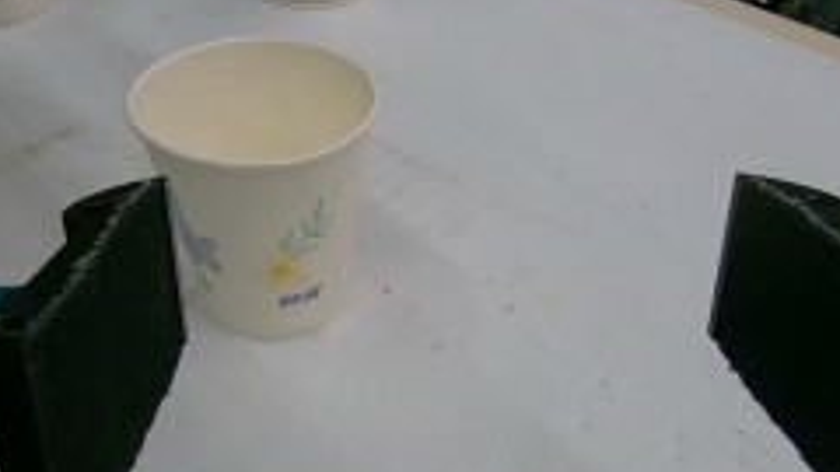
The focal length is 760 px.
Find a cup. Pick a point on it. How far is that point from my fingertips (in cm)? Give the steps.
Where the fingertips would meet: pixel (448, 309), depth ~ 11.2 cm
Cup: pixel (250, 106), depth ~ 25.7 cm
Ahead = object depth - fingertip depth = 25.7 - 11.2 = 14.5 cm
Right of the fingertips ~ -5.5 cm
Down from the fingertips ~ -6.0 cm
Total distance = sqrt(ahead**2 + right**2 + down**2) = sqrt(14.5**2 + (-5.5)**2 + (-6.0)**2) = 16.6 cm
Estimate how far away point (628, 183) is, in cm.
32.9
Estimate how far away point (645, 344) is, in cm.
26.2
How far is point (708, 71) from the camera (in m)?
0.400
